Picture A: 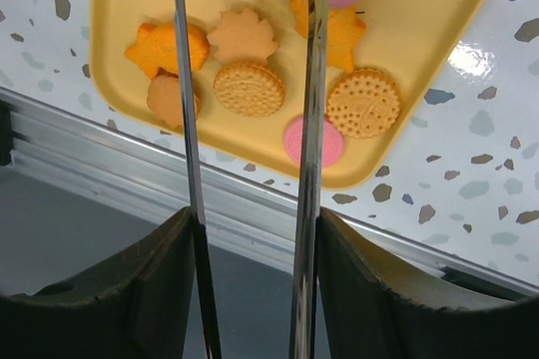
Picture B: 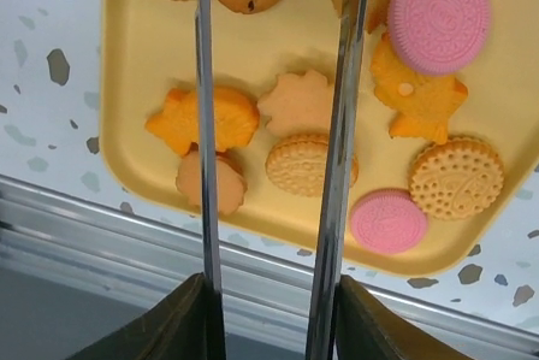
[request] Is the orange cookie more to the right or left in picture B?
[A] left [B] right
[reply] [B]
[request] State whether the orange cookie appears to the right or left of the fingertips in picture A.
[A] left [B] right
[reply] [B]
